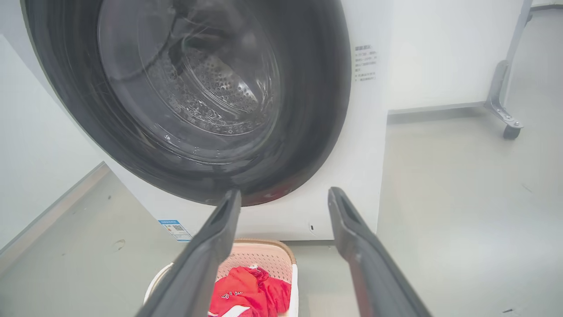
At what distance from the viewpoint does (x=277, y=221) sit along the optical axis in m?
0.576

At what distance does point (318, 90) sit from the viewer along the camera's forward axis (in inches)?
10.74

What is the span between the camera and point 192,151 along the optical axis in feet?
1.442

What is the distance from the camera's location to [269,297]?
481 millimetres

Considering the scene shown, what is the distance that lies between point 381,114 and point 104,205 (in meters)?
1.145

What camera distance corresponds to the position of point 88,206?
3.171 feet

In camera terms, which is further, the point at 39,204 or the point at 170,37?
the point at 39,204

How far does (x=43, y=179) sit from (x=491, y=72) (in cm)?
186.7

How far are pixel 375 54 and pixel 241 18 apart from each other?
187 millimetres

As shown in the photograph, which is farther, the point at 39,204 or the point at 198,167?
the point at 39,204

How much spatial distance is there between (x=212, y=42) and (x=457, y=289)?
0.616 meters

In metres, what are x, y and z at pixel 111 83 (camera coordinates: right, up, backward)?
(-0.282, 0.153, -0.351)

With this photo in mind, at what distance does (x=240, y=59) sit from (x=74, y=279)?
86.7 cm

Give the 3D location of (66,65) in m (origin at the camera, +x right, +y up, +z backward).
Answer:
(-0.313, 0.161, -0.299)

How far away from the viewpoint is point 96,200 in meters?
0.995

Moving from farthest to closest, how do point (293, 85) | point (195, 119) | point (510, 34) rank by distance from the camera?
point (510, 34)
point (195, 119)
point (293, 85)

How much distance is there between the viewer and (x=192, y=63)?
1.188ft

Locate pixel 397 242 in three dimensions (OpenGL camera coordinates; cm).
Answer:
(28.2, -16.2, -51.8)

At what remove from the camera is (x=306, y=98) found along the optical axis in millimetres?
287

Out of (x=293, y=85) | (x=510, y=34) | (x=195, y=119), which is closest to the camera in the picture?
(x=293, y=85)

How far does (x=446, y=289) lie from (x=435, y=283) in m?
0.021

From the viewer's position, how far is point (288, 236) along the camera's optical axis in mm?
616

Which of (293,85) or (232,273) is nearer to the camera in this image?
(293,85)
